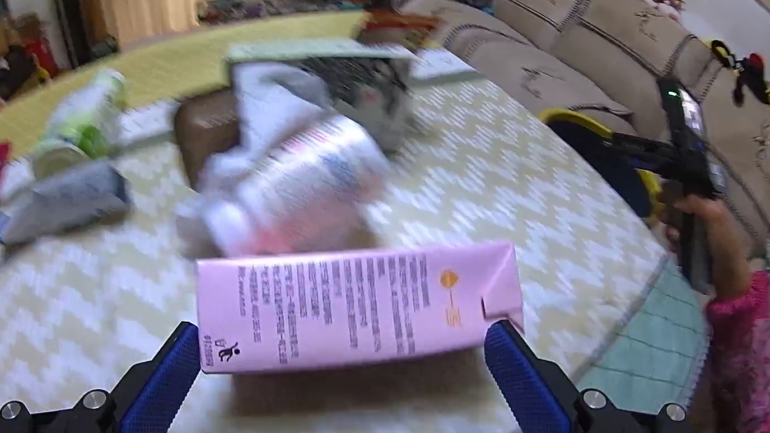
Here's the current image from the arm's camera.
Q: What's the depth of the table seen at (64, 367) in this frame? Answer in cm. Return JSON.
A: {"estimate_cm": 12.8}
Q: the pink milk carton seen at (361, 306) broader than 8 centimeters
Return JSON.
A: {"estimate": false}
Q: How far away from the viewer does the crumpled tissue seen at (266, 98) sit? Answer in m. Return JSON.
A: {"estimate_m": 0.159}
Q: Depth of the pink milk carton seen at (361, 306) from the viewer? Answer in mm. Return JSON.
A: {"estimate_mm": 111}
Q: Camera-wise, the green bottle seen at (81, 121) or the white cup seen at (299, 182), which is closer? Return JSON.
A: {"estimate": "white cup"}
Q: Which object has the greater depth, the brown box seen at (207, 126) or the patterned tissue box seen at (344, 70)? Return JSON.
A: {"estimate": "patterned tissue box"}
